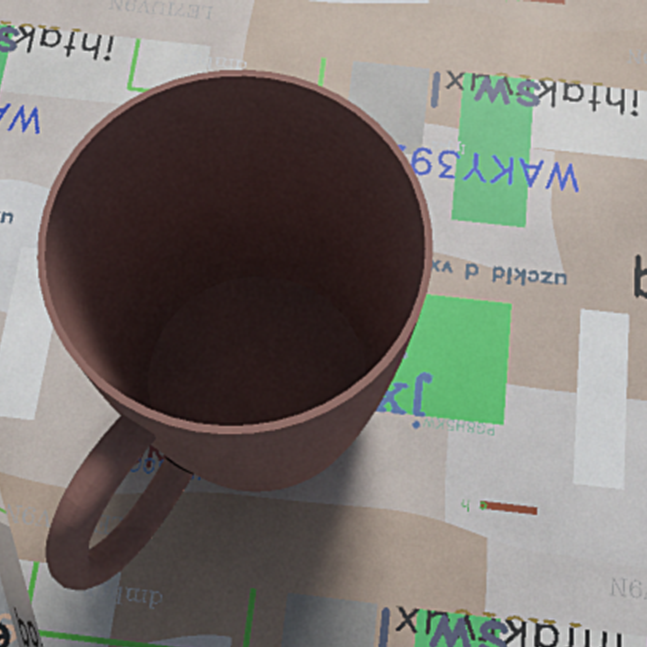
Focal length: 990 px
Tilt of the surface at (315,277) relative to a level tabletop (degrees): 83°
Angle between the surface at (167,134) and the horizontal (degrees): 89°
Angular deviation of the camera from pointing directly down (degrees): 20°
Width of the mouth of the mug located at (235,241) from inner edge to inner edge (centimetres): 8.5 cm
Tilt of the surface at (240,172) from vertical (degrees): 3°
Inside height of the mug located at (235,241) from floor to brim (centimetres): 10.6 cm
